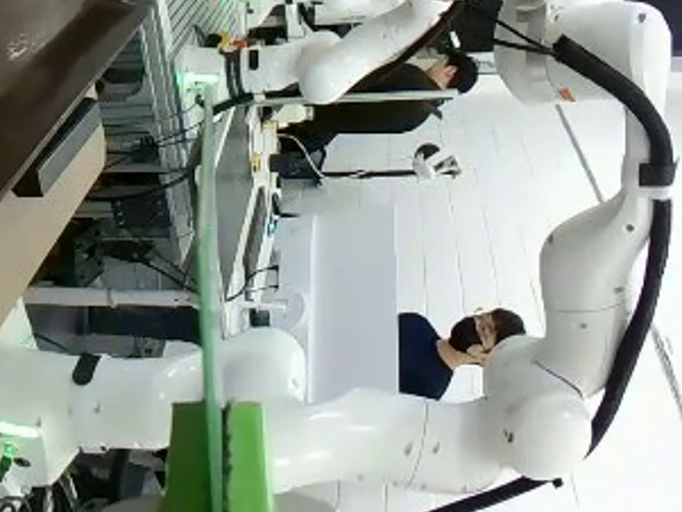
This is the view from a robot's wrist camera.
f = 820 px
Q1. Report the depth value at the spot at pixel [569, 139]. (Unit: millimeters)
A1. about 4759 millimeters

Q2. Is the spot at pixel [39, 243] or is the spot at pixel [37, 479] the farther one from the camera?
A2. the spot at pixel [37, 479]

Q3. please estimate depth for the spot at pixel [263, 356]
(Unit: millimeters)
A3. about 921 millimeters

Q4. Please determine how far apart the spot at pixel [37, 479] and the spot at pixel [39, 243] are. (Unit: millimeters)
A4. about 337 millimeters

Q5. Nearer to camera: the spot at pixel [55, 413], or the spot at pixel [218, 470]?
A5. the spot at pixel [218, 470]

